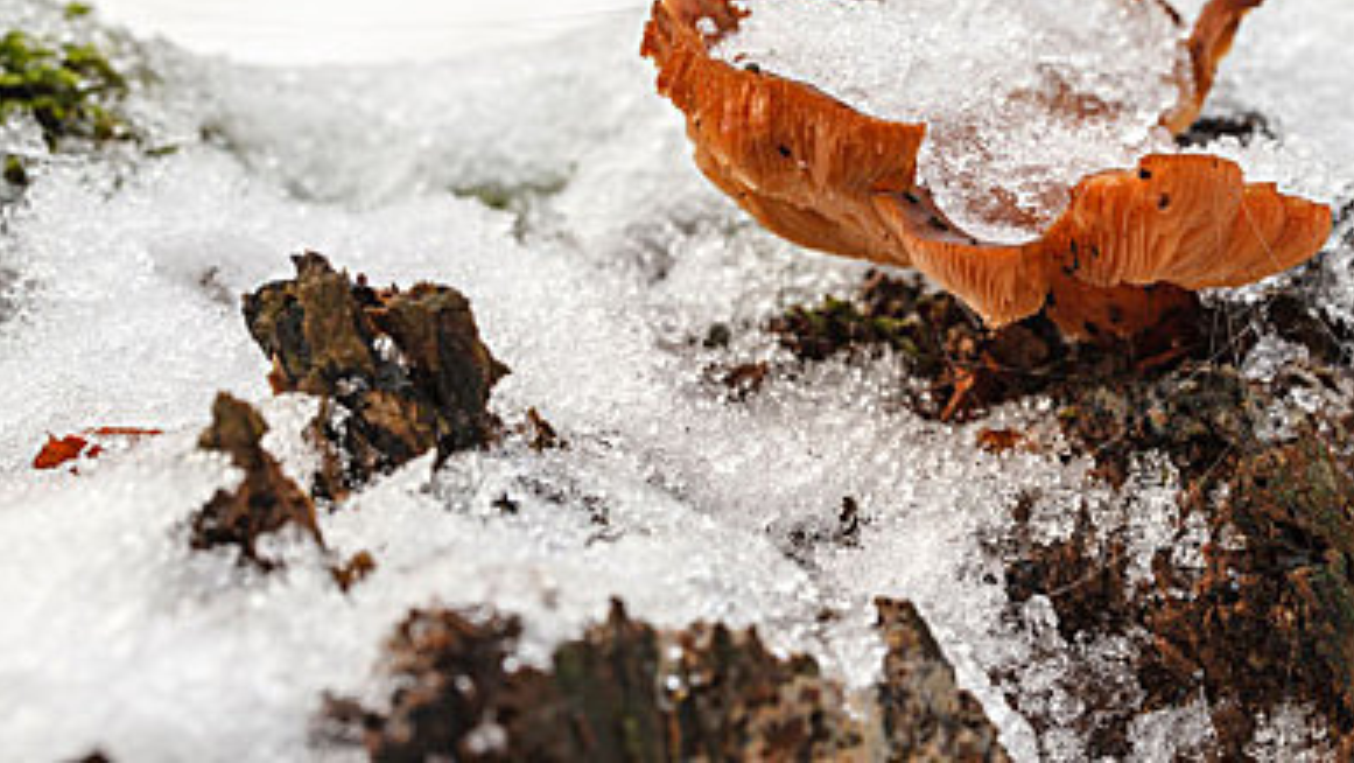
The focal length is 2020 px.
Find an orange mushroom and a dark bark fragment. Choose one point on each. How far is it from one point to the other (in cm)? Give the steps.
Orange mushroom: at (876, 159), depth ~ 17.8 cm
Dark bark fragment: at (376, 369), depth ~ 17.2 cm
Difference across the image ~ 4.6 cm
Depth difference = 17.8 - 17.2 = 0.6 cm
Distance = sqrt(difference across the image**2 + depth difference**2) = sqrt(4.6**2 + 0.6**2) = 4.6 cm
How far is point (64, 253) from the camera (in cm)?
21.8
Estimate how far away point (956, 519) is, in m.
0.190
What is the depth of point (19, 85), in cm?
23.6
